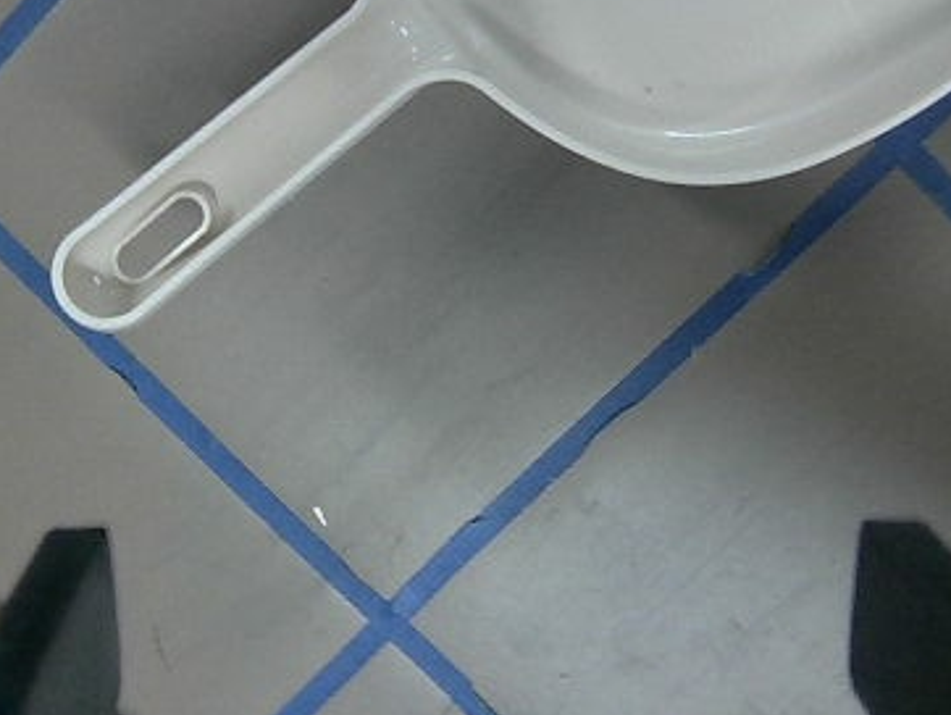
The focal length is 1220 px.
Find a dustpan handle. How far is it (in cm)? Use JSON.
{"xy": [298, 122], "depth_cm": 39.2}
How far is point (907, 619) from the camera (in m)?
0.131
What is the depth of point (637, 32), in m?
0.383
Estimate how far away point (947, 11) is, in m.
0.371
